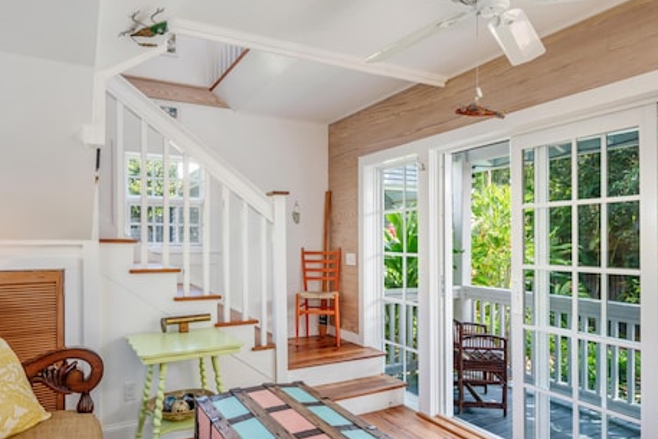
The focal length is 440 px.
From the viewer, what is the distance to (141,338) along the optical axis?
256cm

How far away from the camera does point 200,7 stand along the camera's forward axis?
2322 millimetres

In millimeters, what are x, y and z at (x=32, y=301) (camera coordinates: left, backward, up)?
(1819, -2573, -503)

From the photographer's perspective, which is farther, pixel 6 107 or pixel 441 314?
pixel 441 314

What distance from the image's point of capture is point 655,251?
2.28 metres

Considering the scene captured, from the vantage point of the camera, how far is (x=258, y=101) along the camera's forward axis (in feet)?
12.9

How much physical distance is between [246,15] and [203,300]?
1.77 meters

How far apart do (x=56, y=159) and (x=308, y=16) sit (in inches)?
60.9

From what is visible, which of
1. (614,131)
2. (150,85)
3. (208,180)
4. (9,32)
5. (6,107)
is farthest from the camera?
(150,85)

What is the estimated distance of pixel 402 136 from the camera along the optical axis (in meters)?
3.64

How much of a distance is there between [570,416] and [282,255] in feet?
6.69

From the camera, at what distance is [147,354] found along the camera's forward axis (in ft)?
7.32

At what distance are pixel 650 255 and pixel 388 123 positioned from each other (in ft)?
6.87

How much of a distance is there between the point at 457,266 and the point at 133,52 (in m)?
4.09

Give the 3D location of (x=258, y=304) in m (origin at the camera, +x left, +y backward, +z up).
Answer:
(0.67, -4.12, -0.81)

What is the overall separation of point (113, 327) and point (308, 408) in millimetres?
1586

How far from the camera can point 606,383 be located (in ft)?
8.04

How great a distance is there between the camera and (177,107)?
3.99 meters

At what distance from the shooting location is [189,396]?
2.58 metres

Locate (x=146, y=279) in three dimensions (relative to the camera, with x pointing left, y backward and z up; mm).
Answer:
(1193, -2791, -395)

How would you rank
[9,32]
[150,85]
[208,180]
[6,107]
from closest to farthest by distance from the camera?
[9,32] → [6,107] → [208,180] → [150,85]

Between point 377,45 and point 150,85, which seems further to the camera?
point 150,85
